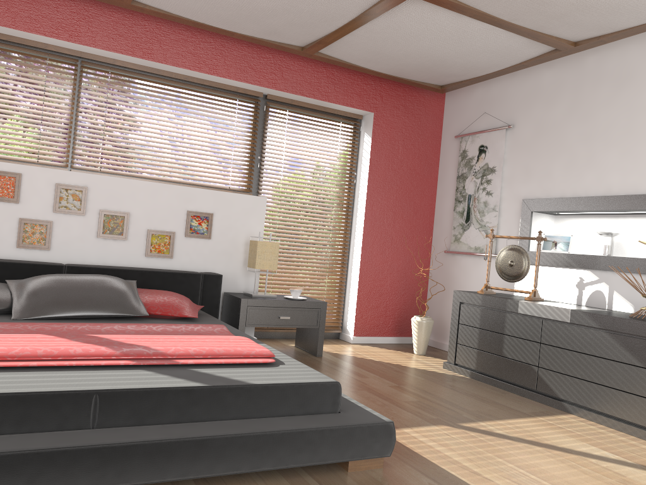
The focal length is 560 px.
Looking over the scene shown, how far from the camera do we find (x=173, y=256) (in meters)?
4.19

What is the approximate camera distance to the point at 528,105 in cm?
453

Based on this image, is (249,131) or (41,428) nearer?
(41,428)

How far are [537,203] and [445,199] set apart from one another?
3.67 ft

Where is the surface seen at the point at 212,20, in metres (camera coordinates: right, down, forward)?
(-0.78, -1.56, 3.93)

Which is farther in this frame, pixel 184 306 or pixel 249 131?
pixel 249 131

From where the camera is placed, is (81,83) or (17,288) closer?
(17,288)

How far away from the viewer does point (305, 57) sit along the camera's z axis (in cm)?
475

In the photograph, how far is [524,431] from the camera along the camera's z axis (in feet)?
9.39

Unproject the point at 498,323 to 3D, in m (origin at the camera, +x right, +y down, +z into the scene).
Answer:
(1.21, 0.56, 3.87)

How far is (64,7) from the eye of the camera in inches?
153

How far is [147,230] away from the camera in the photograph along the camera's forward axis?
409 cm

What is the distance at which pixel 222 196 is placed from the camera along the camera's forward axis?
435 centimetres

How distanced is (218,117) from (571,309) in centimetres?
302

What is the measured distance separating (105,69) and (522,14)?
2979 millimetres

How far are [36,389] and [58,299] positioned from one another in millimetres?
1455

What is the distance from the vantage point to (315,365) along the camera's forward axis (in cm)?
398

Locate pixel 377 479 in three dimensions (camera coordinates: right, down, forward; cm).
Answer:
(20, 88, 208)

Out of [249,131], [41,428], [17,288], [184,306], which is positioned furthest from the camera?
[249,131]

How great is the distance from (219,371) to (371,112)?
3415 mm

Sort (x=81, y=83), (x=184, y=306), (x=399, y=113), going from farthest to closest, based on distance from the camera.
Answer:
(x=399, y=113) → (x=81, y=83) → (x=184, y=306)

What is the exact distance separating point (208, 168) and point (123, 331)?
2.10m

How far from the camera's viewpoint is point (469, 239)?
16.3ft
